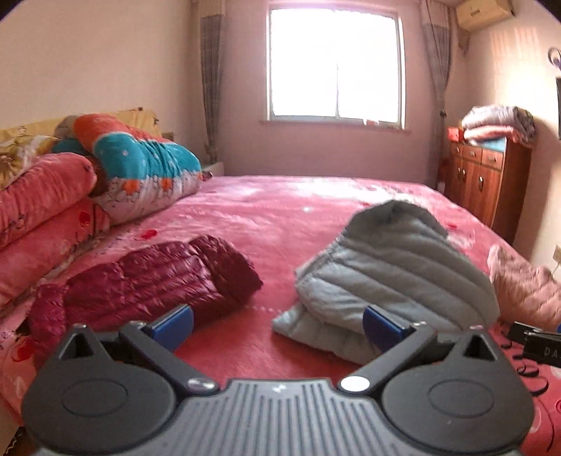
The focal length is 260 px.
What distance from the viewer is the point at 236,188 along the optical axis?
4.373ft

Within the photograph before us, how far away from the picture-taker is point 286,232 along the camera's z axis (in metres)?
0.821

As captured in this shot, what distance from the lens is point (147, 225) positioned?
884mm

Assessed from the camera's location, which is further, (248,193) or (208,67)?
(208,67)

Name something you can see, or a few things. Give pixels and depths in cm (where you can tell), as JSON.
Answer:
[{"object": "pink bedspread", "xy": [266, 217], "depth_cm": 92.9}, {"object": "window", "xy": [335, 65]}]

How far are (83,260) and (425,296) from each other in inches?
34.54

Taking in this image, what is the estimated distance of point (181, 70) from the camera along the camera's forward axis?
195.6cm

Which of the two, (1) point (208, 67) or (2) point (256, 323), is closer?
(2) point (256, 323)

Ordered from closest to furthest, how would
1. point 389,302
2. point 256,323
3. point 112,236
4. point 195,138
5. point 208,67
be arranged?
point 389,302 → point 256,323 → point 112,236 → point 208,67 → point 195,138

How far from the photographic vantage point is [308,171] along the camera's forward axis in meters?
2.492

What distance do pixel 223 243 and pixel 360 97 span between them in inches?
86.73

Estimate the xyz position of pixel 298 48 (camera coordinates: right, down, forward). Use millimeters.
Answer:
(166, -1669, 2044)

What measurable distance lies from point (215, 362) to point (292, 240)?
45.4 cm

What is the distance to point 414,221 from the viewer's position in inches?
18.62

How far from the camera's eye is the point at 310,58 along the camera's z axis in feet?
6.824

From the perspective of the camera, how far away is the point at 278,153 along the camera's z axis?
2.463 metres

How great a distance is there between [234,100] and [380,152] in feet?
4.759

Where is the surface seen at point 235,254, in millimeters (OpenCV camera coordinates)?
(-93, 56, 547)
